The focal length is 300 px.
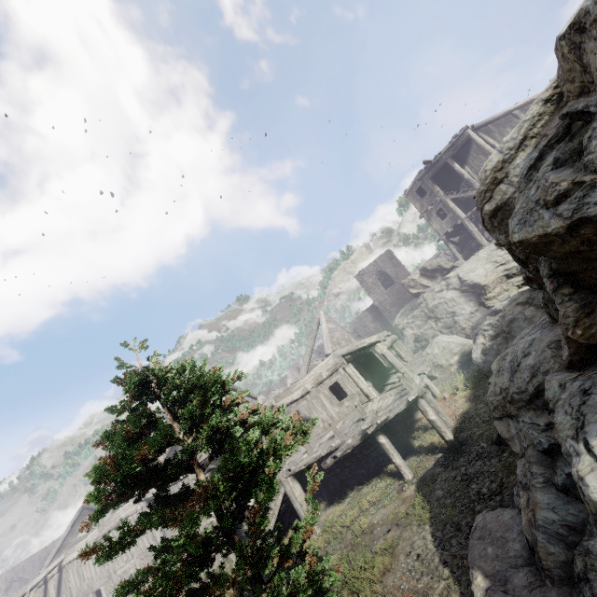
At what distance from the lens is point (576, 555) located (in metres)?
3.92

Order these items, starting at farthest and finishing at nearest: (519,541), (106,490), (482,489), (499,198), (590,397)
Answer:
(482,489)
(519,541)
(106,490)
(499,198)
(590,397)

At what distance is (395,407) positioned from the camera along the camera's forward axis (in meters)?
12.0

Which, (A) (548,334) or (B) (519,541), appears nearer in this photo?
(B) (519,541)

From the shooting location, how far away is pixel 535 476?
17.5 ft

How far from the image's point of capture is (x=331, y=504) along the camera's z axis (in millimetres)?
14547

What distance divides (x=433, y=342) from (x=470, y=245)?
1102cm

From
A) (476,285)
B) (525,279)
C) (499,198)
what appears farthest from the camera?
(476,285)

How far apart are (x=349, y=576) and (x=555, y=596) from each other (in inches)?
231

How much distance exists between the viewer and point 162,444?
538 centimetres

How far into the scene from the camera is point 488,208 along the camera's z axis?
4980mm

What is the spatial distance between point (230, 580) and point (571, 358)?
608 centimetres

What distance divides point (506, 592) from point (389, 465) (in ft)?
32.1

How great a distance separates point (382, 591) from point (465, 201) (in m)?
28.5

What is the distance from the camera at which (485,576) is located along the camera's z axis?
5309mm

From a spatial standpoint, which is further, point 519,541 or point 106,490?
point 519,541

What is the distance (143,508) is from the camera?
64.2 feet

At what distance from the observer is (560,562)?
4359 mm

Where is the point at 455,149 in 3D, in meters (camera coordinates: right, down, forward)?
(13.02, -12.32, 24.72)

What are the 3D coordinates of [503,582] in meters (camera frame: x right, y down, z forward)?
(3.41, 4.72, 4.96)

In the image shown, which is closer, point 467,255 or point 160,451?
point 160,451

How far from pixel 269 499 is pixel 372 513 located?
842cm

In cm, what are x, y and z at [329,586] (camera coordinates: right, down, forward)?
(65, 601, 623)
